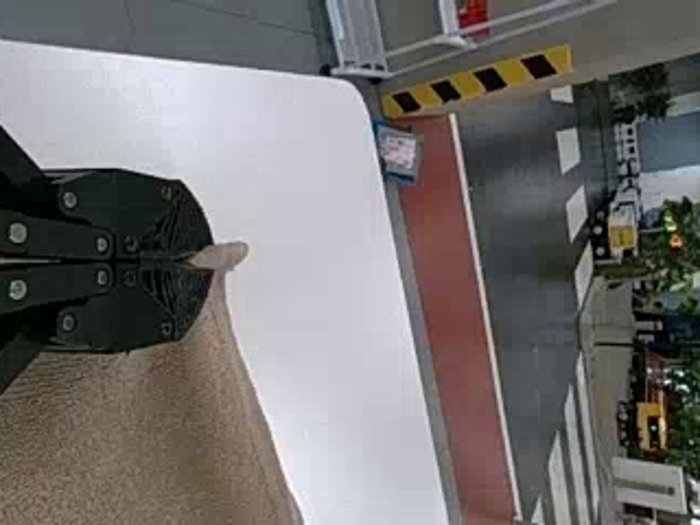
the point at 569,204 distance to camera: 6.31 m
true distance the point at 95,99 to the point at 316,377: 0.23 m
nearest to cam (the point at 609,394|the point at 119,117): The point at 119,117
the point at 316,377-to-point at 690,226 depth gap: 7.97 m
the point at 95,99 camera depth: 0.24 m
